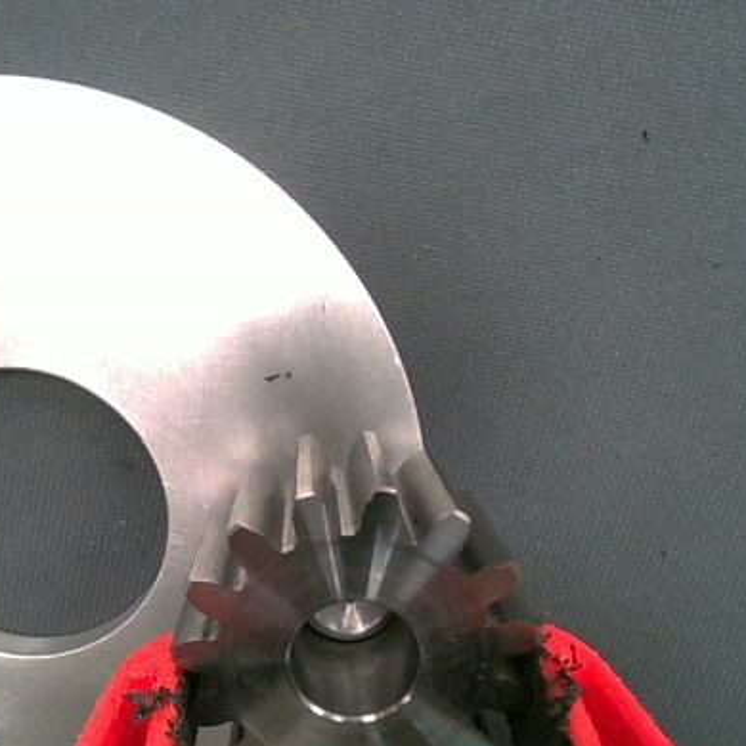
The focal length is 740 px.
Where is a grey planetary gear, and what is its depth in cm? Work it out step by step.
Position in the image: (337, 630)
Edges: (235, 723), (468, 539)
Size in the image = √((468 - 235)² + (723 - 539)²) = 297 px
Actual size ≈ 3.4 cm
Distance = focal length · actual size / size in the image = 740 · 3.4 / 297 = 8.5 cm
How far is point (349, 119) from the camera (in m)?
0.112
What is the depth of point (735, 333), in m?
0.119
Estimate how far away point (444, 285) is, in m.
0.118
